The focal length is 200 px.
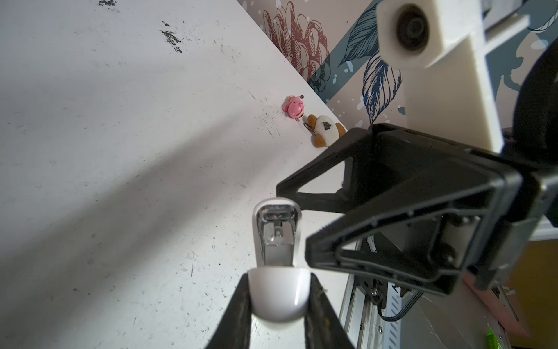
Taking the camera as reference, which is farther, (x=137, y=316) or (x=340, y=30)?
(x=340, y=30)

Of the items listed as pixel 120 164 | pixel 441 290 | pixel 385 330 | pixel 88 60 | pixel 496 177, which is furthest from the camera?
pixel 385 330

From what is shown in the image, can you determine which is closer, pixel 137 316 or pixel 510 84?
pixel 137 316

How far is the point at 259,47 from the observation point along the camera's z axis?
49.2cm

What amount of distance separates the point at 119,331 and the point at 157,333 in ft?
0.097

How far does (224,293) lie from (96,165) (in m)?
0.189

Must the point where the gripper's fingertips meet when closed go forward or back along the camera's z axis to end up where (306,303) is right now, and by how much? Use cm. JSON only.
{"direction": "back", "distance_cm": 2.1}

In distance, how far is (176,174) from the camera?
249 mm

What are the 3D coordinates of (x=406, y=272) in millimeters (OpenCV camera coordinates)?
(65, 48, 100)

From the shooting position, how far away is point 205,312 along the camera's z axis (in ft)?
0.673

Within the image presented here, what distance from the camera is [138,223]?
0.206 meters

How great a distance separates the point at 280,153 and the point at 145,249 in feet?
0.800

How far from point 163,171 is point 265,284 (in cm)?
22.1

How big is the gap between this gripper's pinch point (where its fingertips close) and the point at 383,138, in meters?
0.110

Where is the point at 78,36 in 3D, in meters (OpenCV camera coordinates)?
(-0.260, -0.163, 0.256)

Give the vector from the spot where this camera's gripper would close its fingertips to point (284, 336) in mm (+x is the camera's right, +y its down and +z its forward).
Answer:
(9, 137, 143)

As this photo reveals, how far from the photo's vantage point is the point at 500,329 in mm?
540

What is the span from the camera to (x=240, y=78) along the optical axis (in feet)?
1.314

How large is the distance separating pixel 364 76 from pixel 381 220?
536mm

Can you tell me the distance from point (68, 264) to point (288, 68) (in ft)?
1.749

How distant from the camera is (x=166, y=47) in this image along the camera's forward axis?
0.328 m

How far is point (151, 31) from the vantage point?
325mm

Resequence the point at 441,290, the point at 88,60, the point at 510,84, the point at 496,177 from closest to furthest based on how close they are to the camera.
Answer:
the point at 496,177 < the point at 441,290 < the point at 88,60 < the point at 510,84

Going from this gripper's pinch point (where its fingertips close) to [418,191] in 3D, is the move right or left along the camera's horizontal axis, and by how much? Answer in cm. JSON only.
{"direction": "right", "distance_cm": 6.3}

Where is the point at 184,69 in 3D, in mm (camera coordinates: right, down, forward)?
(-156, -157, 329)

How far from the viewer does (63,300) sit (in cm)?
15.8

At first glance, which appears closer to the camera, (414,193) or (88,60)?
(414,193)
